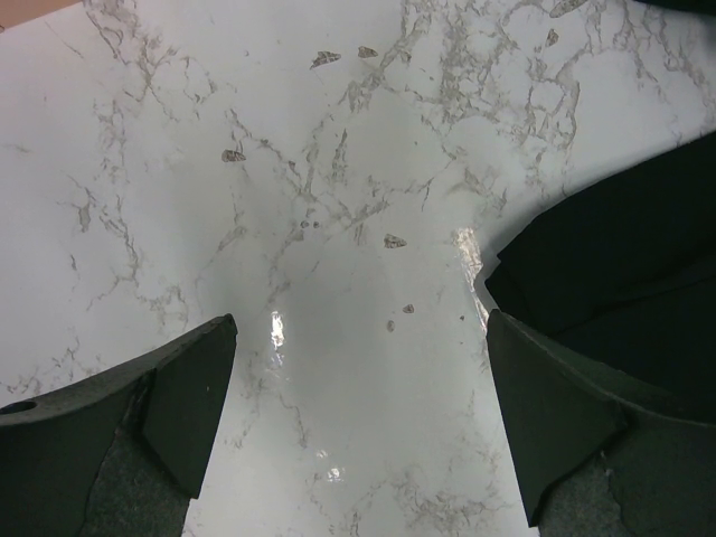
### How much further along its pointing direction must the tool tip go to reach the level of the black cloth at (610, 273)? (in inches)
Roughly 2.2 in.

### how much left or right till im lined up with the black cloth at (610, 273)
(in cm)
Should be 12.4 cm right.

